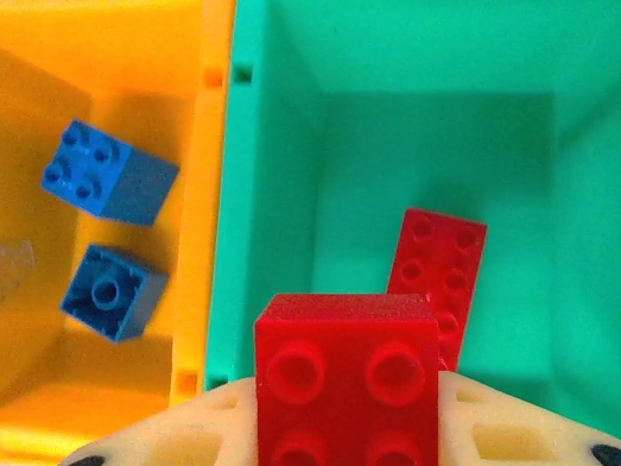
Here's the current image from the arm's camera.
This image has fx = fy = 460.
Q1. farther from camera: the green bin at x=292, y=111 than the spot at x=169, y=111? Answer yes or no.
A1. No.

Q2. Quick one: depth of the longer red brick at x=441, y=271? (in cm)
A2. ~17.0cm.

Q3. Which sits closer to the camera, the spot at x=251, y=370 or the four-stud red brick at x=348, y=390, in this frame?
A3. The four-stud red brick at x=348, y=390.

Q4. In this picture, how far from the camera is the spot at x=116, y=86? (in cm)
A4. ~22.0cm.

